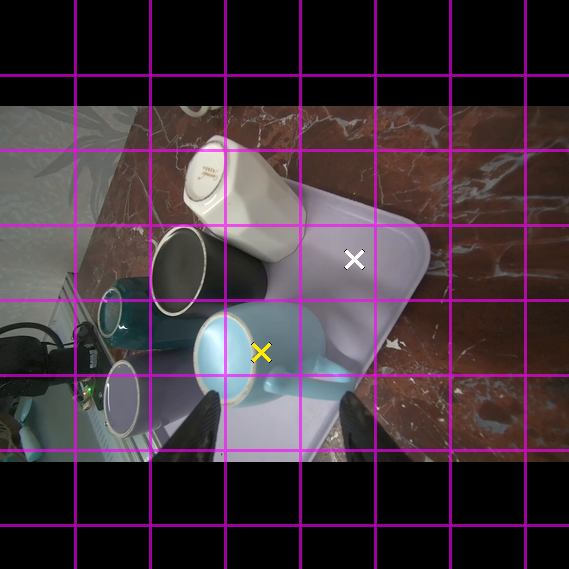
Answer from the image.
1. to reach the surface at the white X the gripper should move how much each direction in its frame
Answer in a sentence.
Expressed in the hand's own frame, the displacement to the surface at the white X is 7.9 centimetres to the right, 1.8 centimetres up and 12.7 centimetres forward.
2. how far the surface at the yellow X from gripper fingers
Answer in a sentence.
The straight-line distance between the gripper tips and the surface at the yellow X is 3.5 centimetres.
